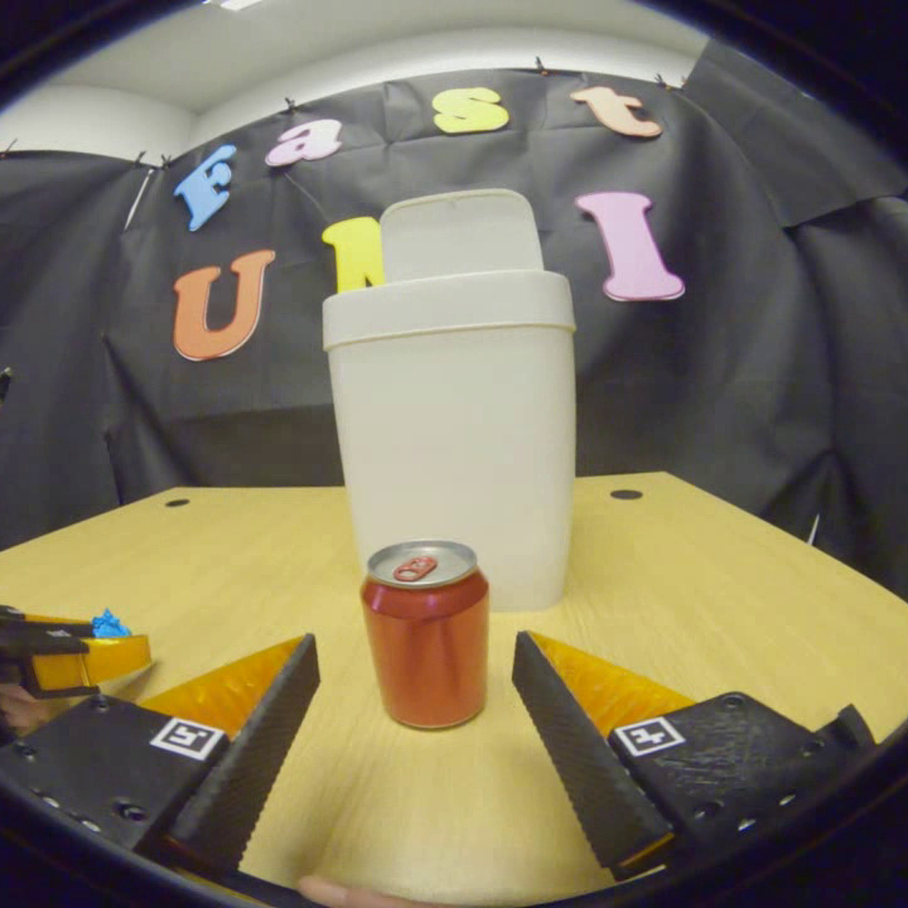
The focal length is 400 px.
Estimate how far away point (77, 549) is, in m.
0.482
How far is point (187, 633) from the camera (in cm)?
28.1
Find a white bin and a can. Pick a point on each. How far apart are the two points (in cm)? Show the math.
White bin: pixel (448, 342), depth ≈ 27.0 cm
Can: pixel (426, 590), depth ≈ 17.0 cm
Difference across the image ≈ 16.2 cm
Depth difference = 27.0 − 17.0 = 10.0 cm
Total distance = √(difference across the image² + depth difference²) = √(16.2² + 10.0²) = 19.0 cm
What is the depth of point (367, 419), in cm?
30.4
